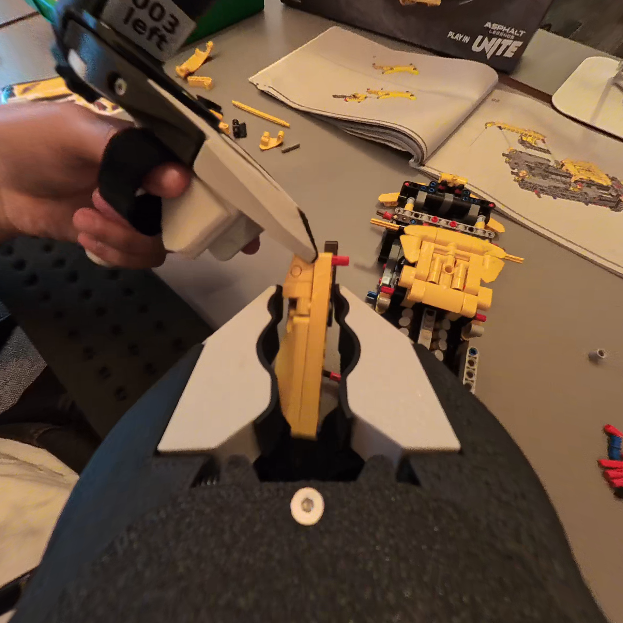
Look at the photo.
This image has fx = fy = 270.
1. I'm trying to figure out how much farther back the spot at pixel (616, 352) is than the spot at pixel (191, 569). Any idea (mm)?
182 millimetres.
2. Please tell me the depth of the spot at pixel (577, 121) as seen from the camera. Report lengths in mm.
349 millimetres.
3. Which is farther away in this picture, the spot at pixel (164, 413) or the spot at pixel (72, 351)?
The spot at pixel (72, 351).
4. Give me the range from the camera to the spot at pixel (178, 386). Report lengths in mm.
78 millimetres.
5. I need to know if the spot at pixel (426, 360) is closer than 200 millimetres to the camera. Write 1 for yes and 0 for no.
1
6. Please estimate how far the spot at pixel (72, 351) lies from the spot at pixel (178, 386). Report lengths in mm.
183 millimetres.
